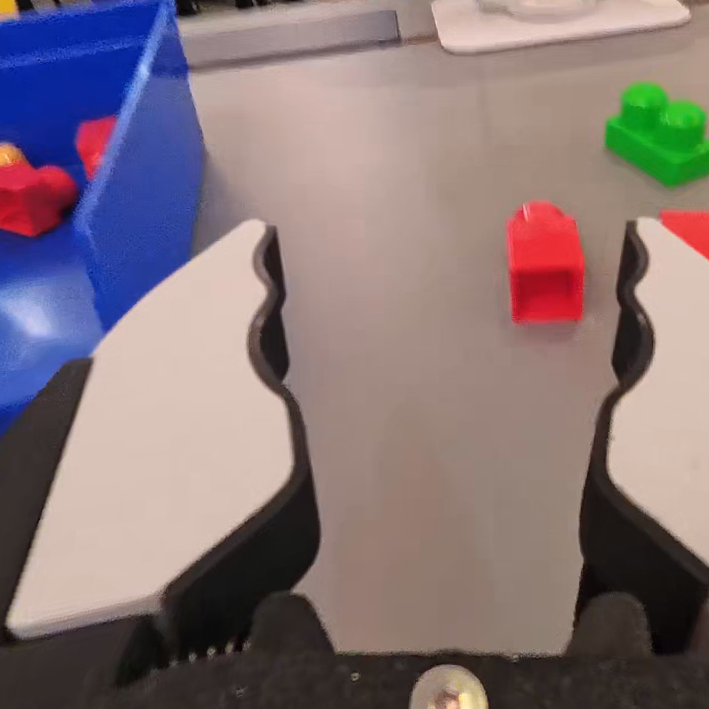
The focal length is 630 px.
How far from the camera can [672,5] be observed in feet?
1.65

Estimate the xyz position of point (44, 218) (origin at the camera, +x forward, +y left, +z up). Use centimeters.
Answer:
(40.2, 17.7, 8.5)

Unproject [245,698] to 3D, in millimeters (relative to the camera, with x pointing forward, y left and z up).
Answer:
(56, 7, -26)

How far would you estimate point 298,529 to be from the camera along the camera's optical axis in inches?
3.08

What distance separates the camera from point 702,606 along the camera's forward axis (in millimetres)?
62

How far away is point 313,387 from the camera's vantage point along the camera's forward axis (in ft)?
0.91

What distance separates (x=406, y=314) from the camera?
29.7 cm

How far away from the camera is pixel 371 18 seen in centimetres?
62.1

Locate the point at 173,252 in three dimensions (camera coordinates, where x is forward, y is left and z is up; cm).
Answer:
(32.2, 8.3, 5.3)

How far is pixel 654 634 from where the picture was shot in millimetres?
71

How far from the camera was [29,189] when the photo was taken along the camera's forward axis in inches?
15.34

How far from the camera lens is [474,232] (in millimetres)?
330
